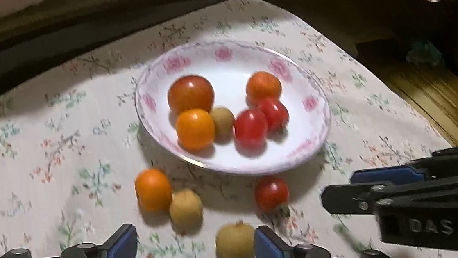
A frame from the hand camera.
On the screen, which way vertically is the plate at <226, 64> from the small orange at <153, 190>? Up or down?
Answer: Up
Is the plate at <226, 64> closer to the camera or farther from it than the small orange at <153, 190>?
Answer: Farther
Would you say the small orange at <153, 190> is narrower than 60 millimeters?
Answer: Yes
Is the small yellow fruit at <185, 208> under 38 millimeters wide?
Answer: Yes
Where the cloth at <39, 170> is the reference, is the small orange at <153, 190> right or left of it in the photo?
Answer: Right
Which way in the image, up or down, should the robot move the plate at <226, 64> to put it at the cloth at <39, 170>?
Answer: Down
